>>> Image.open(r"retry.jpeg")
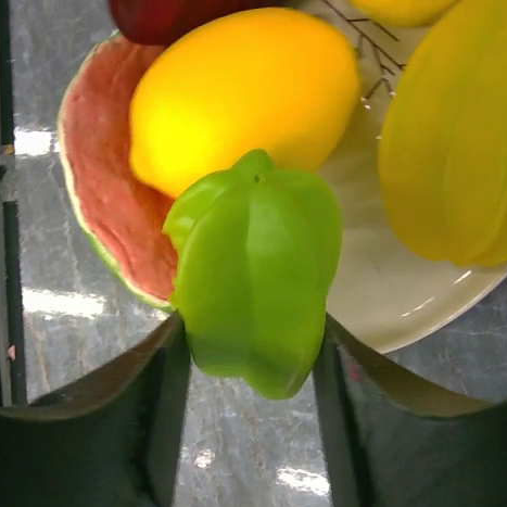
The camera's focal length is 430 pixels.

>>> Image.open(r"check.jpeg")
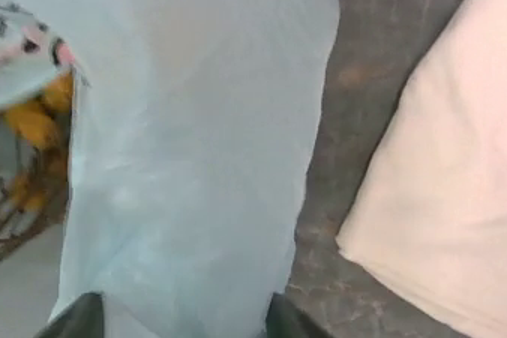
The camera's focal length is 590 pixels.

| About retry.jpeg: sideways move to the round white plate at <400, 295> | Right 0.064 m. |
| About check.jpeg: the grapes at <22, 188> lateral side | Left. |
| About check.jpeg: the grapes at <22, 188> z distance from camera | 0.374 m. |
